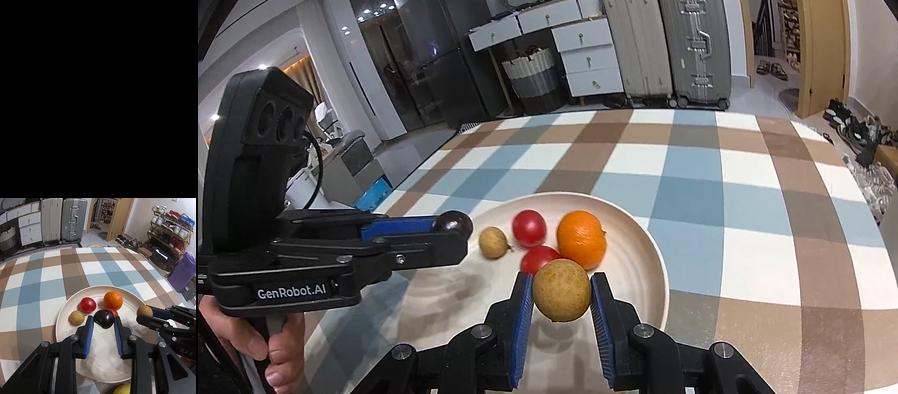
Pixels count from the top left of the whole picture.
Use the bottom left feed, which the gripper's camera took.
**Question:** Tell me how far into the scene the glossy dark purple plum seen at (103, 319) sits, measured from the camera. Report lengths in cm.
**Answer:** 13

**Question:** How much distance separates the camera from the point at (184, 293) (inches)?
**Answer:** 45

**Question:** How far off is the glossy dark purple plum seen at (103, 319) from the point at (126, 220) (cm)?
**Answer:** 275

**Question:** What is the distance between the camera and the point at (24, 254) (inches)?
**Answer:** 47

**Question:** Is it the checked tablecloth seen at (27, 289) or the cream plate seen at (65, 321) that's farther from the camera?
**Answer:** checked tablecloth

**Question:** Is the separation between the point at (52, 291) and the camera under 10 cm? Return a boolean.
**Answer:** false

